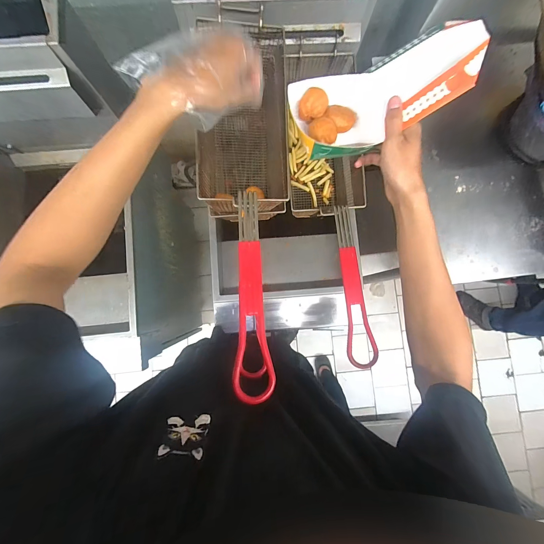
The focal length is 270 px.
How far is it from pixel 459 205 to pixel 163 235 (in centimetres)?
92.5

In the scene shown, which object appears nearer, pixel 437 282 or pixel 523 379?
pixel 437 282

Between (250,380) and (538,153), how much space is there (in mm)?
960

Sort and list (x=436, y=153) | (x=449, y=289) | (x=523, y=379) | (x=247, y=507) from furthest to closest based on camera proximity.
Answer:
1. (x=523, y=379)
2. (x=436, y=153)
3. (x=449, y=289)
4. (x=247, y=507)

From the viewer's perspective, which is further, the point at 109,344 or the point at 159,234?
the point at 159,234

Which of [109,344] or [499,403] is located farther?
[499,403]

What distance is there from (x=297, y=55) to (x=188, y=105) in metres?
0.39

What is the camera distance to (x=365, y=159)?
43.4 centimetres

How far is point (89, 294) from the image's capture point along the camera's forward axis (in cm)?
74.4

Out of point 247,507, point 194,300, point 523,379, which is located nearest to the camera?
point 247,507

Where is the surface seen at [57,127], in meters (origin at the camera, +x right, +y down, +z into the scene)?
(-0.637, -0.429, 0.808)

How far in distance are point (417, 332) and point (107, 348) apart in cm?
66.1

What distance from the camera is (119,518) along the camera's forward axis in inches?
6.21

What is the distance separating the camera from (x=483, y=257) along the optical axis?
29.50 inches

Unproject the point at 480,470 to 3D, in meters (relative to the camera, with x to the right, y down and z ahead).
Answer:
(0.191, 0.181, 0.249)

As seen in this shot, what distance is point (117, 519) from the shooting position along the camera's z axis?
0.515 ft

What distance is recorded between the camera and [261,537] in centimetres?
17.3

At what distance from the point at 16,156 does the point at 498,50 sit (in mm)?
1505

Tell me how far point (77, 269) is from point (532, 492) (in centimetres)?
226.2

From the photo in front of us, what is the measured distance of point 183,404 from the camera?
28.1cm

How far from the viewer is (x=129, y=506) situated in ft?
0.54

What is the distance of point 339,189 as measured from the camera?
736mm

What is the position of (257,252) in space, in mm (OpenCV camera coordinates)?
(-20, -26, 375)
